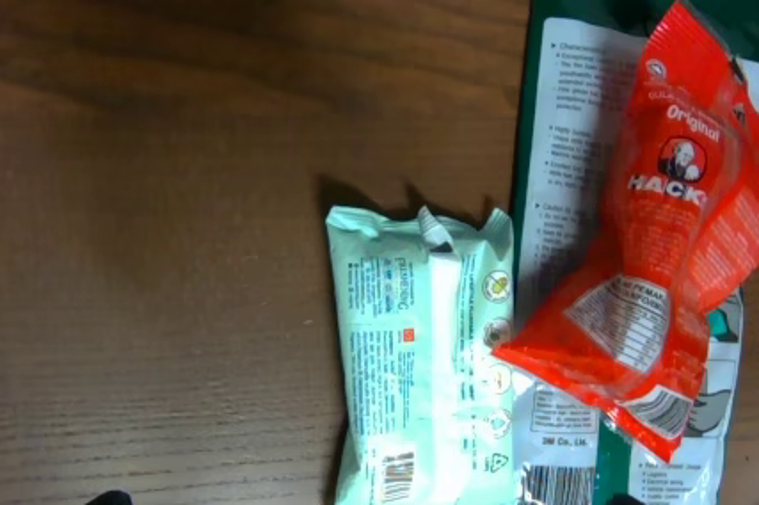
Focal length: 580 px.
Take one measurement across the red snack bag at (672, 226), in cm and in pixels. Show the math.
Real size ≈ 14.5 cm
Edge pixels: (578, 397), (747, 92)
Size in pixels = √((747 − 578)² + (397 − 92)²) = 349 px
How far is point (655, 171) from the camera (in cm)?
21.3
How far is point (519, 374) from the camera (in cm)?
24.7
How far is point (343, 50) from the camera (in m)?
0.230
